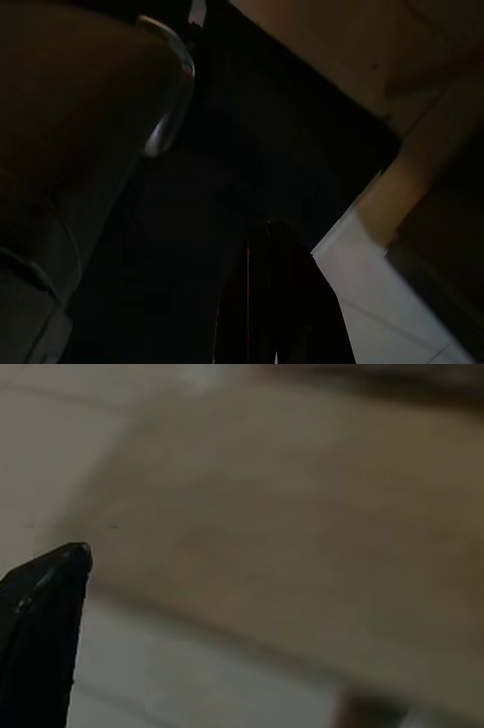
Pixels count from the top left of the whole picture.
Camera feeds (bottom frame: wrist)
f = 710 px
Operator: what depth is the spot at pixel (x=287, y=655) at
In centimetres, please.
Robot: Estimated at 30.7 cm.
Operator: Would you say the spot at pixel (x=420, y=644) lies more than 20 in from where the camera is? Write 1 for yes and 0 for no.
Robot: 0
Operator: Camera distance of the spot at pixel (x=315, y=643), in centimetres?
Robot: Looks like 30.5 cm.
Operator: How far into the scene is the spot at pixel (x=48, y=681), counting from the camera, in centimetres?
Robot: The depth is 8.7 cm.
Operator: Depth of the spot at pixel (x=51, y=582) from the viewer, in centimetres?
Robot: It's roughly 9.0 cm from the lens.
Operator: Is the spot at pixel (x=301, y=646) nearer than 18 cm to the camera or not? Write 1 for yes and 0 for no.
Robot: 0
